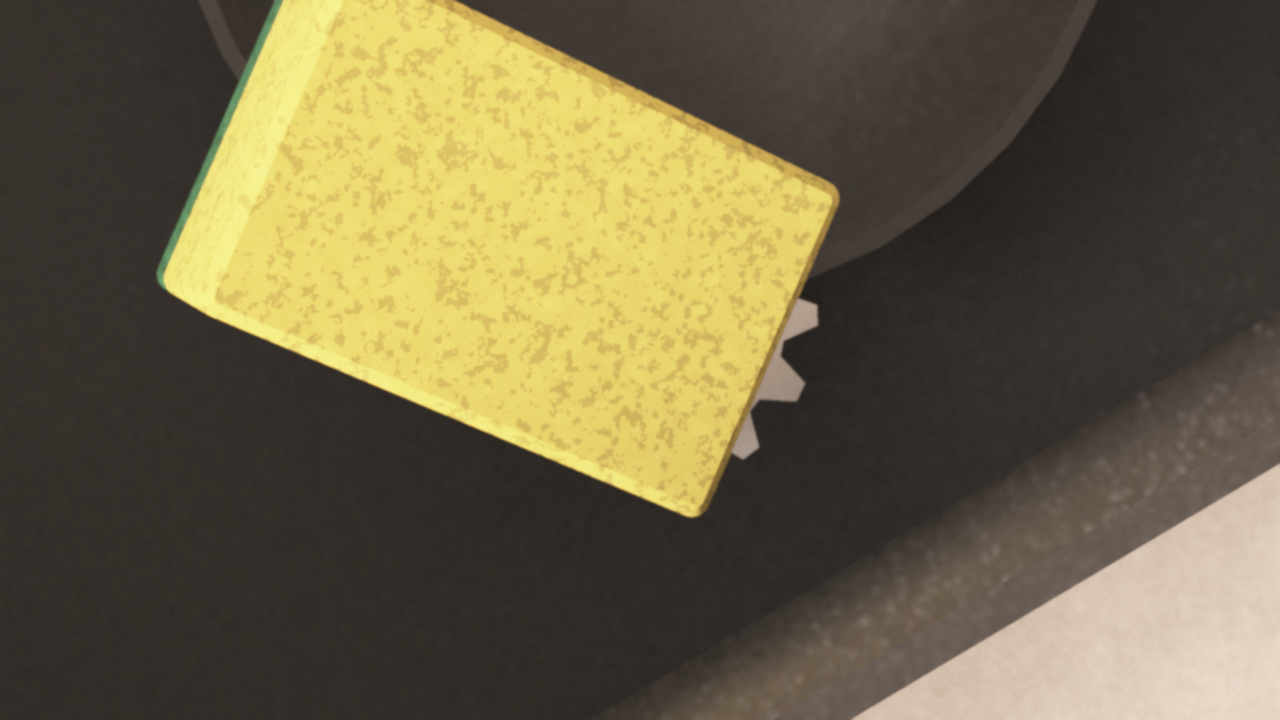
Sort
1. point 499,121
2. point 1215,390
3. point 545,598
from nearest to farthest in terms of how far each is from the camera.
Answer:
point 499,121 → point 1215,390 → point 545,598

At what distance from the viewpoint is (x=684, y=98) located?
52.7cm

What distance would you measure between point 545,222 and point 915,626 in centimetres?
8.6

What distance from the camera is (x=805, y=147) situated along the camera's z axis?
1.689 ft

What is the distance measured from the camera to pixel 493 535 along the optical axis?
20.84 inches

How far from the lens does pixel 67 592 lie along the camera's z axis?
52.9 centimetres

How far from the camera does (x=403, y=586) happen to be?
0.529 m

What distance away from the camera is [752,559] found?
1.736ft

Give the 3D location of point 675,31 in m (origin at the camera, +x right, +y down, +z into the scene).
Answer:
(0.007, -0.066, 0.529)

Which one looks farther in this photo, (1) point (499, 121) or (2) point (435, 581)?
(2) point (435, 581)

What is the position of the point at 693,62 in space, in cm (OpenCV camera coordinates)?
(1.1, -6.0, 52.9)

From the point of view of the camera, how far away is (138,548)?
52.9cm

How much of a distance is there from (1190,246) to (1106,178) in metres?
0.022

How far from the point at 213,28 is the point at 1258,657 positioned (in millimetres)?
242

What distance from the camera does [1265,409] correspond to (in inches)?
15.03

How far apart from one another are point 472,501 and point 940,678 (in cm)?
10.1

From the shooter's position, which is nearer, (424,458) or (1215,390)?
(1215,390)

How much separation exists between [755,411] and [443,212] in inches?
5.78

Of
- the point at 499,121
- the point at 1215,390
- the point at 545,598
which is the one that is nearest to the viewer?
the point at 499,121

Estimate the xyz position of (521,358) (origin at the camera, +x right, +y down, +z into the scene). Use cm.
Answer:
(-1.8, 0.0, 40.5)

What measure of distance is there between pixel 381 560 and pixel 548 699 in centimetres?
4.4

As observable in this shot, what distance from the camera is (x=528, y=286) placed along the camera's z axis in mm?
404

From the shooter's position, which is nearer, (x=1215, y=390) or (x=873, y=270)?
(x=1215, y=390)
